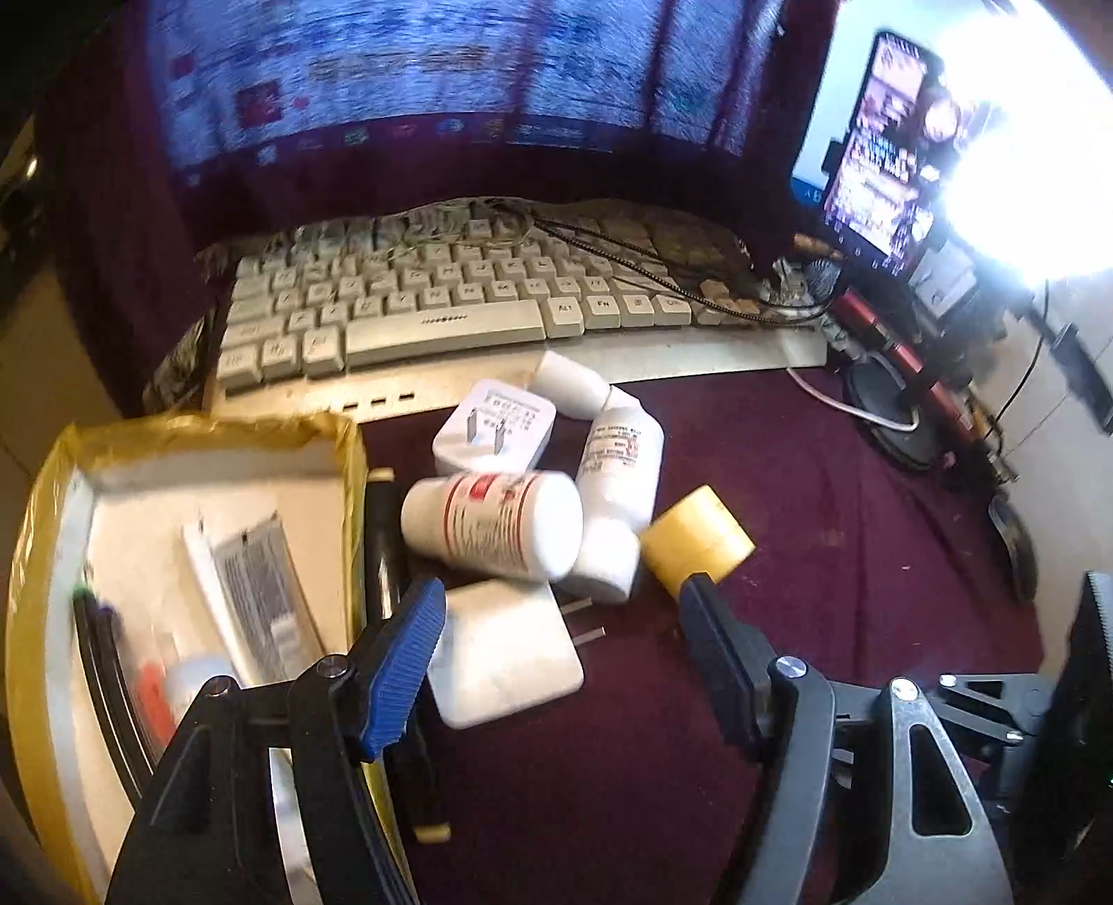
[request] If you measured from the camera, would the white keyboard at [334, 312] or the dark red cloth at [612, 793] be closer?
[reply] dark red cloth
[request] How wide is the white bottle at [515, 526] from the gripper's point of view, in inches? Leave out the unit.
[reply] 1.3
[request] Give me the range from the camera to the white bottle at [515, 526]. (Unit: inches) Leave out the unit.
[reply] 4.9
